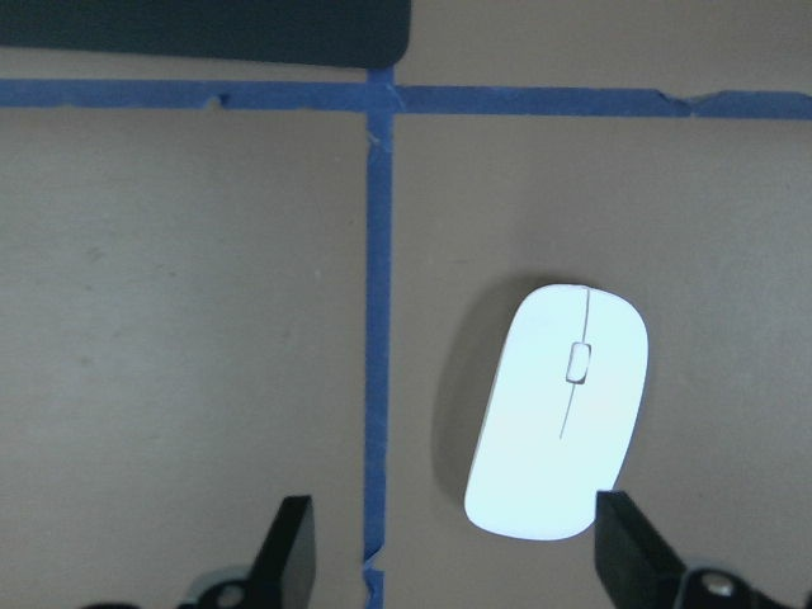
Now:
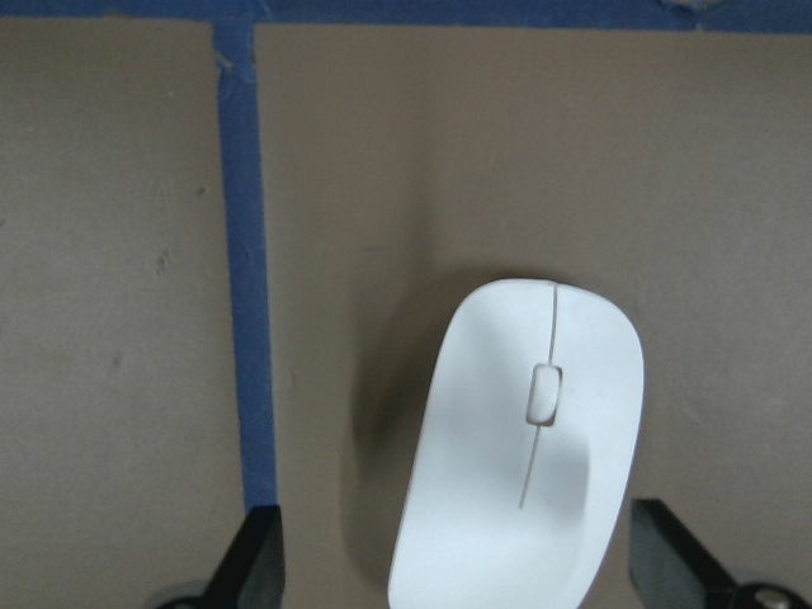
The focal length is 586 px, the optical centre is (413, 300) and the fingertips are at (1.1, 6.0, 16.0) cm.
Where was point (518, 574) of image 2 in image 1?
[557, 493]
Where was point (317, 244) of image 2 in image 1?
[426, 257]
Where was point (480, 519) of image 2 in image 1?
[533, 449]
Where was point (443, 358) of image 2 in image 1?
[511, 336]
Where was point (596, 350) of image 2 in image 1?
[616, 334]
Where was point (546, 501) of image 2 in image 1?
[578, 436]
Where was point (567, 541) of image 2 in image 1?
[590, 468]
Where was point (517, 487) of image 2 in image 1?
[557, 425]
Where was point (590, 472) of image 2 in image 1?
[606, 420]
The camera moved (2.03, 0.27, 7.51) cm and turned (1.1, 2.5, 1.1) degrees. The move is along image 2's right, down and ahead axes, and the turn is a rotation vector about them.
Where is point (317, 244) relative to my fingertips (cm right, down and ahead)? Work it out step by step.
In image 1: (426, 257)
Lens distortion: small
With the camera's turn undone = (426, 257) rotated by (-1.1, -2.5, -1.1) degrees = (400, 268)
Disparity in x = 400 - 317 = 83 px
Pixels from centre = 400 - 413 = -13 px
Depth = (focal length * move right - pixels from centre * move ahead) / disparity = (586 * 2.03 - (-13) * 7.51) / 83 = (1189.58 - (-97.63)) / 83 = 1287.21 / 83 = 15.5 cm
Right of the camera = (x - centre x) * depth / focal length = (317 - 413) * 15.5 / 586 = -2.5 cm
Down from the camera = (y - centre y) * depth / focal length = (244 - 300) * 15.5 / 586 = -1.5 cm
From the fingertips = (right, down, depth) - fingertips = (-2.5, -1.5, 15.5) - (1.1, 6.0, 16.0) = (-3.6, -7.5, -0.5) cm
Is that point where the fingertips would close? no
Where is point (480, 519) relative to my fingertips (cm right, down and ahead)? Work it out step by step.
In image 1: (533, 449)
Lens distortion: small
With the camera's turn undone = (533, 449) rotated by (-1.1, -2.5, -1.1) degrees = (510, 458)
Disparity in y = 458 - 519 = -61 px
Pixels from centre = 458 - 300 = 158 px
Depth = (focal length * move down - pixels from centre * move ahead) / disparity = (586 * 0.27 - 158 * 7.51) / (-61) = (158.22 - 1186.58) / (-61) = -1028.36 / (-61) = 16.9 cm
Right of the camera = (x - centre x) * depth / focal length = (480 - 413) * 16.9 / 586 = 1.9 cm
Down from the camera = (y - centre y) * depth / focal length = (519 - 300) * 16.9 / 586 = 6.3 cm
From the fingertips = (right, down, depth) - fingertips = (1.9, 6.3, 16.9) - (1.1, 6.0, 16.0) = (0.8, 0.3, 0.9) cm
Is that point where the fingertips would close? maybe
